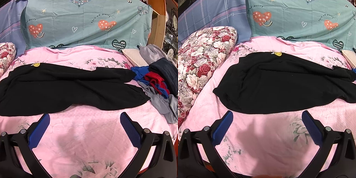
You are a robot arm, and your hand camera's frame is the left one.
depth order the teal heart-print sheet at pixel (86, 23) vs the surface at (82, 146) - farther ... The teal heart-print sheet at pixel (86, 23).
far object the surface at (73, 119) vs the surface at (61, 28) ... The surface at (61, 28).
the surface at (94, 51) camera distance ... 623 mm.
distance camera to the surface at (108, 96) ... 306 mm.
